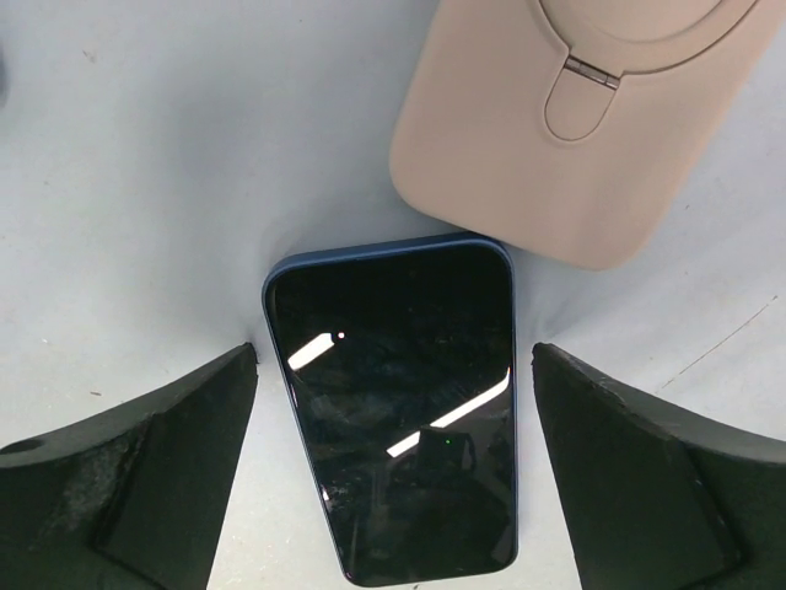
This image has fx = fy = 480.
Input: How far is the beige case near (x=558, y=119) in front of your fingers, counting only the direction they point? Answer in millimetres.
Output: Approximately 29mm
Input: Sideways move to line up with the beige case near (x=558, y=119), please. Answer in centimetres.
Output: Right: 4.2cm
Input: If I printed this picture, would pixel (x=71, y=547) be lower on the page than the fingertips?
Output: Yes
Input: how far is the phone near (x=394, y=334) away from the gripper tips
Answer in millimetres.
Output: Approximately 13mm
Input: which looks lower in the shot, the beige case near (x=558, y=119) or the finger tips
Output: The finger tips
